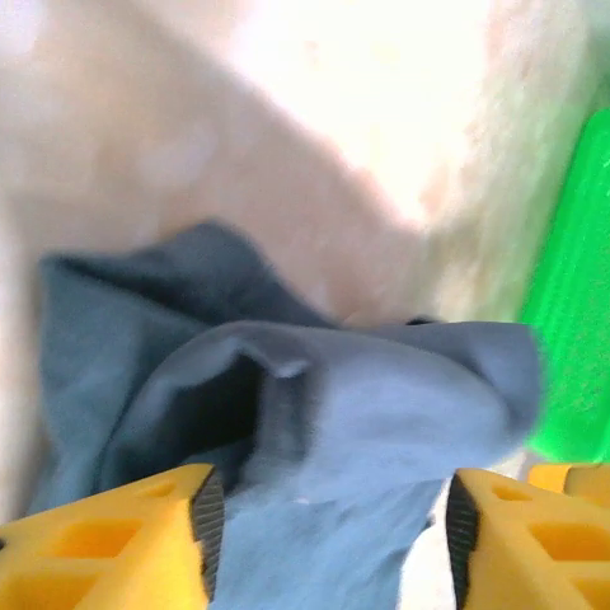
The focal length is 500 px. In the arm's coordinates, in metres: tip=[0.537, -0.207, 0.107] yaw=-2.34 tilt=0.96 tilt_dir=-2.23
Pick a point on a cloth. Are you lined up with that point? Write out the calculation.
Cloth: at (182, 356)
Spot straight below the gripper: (146, 396)
Offset right in the picture ≈ 0.008 m
Offset up in the picture ≈ 0.009 m
Picture right, in the arm's axes = (cos(yaw), sin(yaw)) = (cos(-2.34), sin(-2.34)) = (-0.696, -0.718)
Picture up, in the arm's axes = (-sin(yaw), cos(yaw)) = (0.718, -0.696)
Move = offset right × picture right + offset up × picture up = 0.008 × (-0.696, -0.718) + 0.009 × (0.718, -0.696) = (0.001, -0.012) m
New position = tip + move = (0.537, -0.207) + (0.001, -0.012) = (0.538, -0.219) m
Length of the move = √(0.001² + (-0.012)²) = 0.012 m
Lined up (within 0.02 m)? 0.012 < 0.02, so yes
